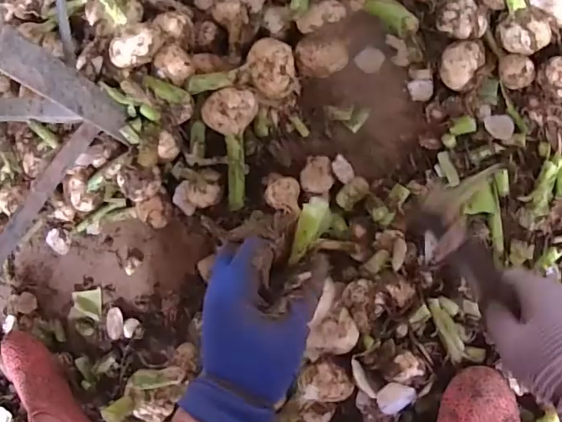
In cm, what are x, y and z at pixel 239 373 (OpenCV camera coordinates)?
(-2.9, 10.6, 32.7)

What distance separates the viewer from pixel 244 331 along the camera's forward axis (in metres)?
0.329

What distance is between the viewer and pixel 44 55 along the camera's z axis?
0.402 meters

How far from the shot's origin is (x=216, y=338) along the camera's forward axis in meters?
0.337

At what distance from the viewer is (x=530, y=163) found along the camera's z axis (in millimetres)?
499

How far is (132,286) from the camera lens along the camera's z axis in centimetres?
61.1

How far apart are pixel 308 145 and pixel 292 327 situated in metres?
0.285

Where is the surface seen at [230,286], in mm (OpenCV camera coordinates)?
(-34, 49, 338)

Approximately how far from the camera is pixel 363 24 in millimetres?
553

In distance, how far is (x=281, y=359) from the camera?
0.328 m

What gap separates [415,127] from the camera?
1.764ft

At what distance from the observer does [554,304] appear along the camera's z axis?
33.8 centimetres

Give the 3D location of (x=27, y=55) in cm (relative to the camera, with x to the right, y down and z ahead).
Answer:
(-21.6, -13.4, 38.2)
